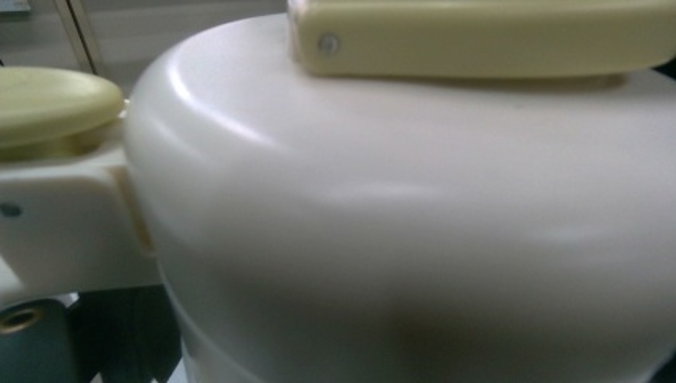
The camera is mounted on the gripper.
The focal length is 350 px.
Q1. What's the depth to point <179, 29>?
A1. Around 1201 mm.

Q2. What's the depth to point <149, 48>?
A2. Around 1169 mm.

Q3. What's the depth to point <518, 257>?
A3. Around 39 mm.

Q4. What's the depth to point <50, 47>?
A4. Around 997 mm.

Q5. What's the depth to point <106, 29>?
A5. Around 1067 mm.

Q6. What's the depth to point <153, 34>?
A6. Around 1159 mm.

